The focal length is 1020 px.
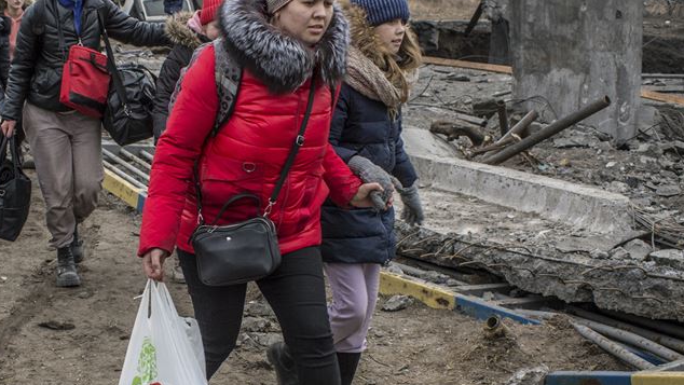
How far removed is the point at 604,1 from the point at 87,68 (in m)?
8.31

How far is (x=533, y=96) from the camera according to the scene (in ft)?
43.0

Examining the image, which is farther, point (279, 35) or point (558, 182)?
point (558, 182)

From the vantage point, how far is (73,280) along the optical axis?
19.3 feet

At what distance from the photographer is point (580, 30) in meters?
12.5

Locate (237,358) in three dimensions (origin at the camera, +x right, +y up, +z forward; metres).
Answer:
(-0.51, -0.81, 4.96)

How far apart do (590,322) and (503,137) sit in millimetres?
5958

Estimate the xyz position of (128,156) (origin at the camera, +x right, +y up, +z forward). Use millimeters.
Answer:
(-1961, 329, 9230)

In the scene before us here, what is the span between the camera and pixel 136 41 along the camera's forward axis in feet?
19.4

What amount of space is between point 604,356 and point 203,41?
253 cm

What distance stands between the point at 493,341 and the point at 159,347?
214 cm

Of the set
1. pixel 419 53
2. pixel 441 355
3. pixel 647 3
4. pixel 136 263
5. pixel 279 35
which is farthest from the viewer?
pixel 647 3

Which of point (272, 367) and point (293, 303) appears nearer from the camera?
point (293, 303)

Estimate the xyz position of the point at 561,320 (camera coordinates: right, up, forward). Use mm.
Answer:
(1049, -620, 5073)

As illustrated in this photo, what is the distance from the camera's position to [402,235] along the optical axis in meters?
6.56

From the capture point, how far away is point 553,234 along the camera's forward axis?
769 centimetres

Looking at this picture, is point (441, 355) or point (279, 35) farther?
point (441, 355)

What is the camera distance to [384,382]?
4798 mm

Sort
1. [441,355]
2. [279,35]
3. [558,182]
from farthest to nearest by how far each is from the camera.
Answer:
[558,182] > [441,355] > [279,35]

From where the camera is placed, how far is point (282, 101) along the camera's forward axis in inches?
130

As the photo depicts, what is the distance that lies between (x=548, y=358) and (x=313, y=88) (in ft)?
6.94

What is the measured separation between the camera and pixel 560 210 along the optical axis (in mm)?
8110

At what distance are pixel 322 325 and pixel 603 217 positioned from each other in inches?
185
